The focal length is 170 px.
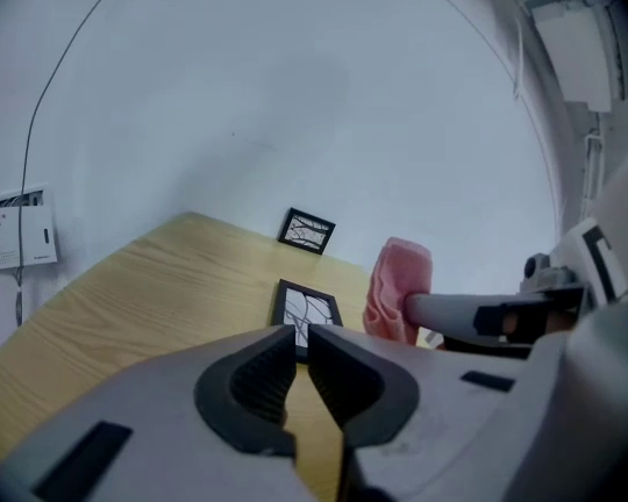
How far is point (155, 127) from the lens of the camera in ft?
0.990

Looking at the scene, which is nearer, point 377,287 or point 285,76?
point 377,287

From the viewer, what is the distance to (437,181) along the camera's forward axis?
1.830 feet

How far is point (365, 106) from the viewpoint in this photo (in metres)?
0.409

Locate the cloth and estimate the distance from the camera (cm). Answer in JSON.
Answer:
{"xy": [399, 286], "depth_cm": 15.2}

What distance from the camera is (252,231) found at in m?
0.488

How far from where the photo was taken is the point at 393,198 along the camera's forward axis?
54.6 centimetres

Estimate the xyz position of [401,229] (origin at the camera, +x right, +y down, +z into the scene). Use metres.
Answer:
(0.318, -0.074, 0.602)

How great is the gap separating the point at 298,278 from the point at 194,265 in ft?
0.667

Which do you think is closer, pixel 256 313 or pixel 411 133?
pixel 256 313

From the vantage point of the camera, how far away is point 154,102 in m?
0.269

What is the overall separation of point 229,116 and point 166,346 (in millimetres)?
506

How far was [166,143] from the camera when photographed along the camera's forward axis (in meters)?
0.332

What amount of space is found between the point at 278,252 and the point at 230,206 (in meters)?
0.193

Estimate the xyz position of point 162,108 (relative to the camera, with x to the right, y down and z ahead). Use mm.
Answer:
(-409, -386, 286)

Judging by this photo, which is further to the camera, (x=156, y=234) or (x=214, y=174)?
(x=214, y=174)

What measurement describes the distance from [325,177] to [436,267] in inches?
25.94

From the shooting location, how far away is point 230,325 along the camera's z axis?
7.54 inches
